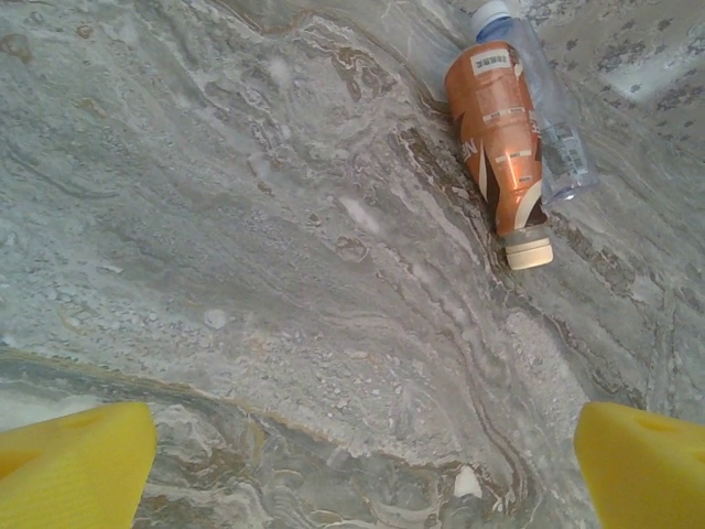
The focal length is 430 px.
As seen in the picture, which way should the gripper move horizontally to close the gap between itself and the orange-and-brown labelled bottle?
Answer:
right
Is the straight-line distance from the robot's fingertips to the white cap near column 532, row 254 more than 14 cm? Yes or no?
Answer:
yes
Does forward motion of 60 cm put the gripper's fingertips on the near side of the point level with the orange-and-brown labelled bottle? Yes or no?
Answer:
no
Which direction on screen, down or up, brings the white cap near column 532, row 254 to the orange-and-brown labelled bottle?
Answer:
up
